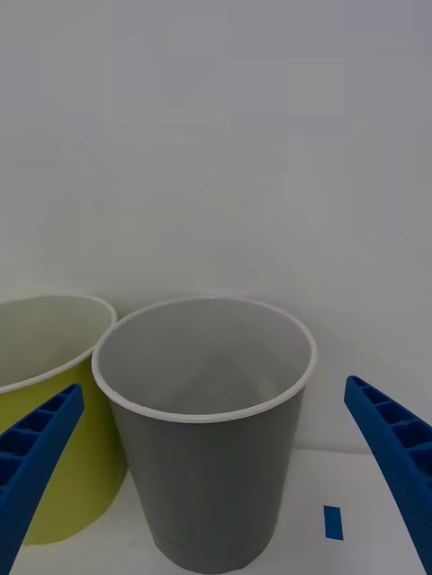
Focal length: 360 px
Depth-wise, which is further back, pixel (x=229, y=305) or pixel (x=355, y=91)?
Pixel (x=229, y=305).
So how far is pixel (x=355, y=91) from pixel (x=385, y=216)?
122 mm.
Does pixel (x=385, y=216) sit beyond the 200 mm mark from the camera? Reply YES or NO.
YES.
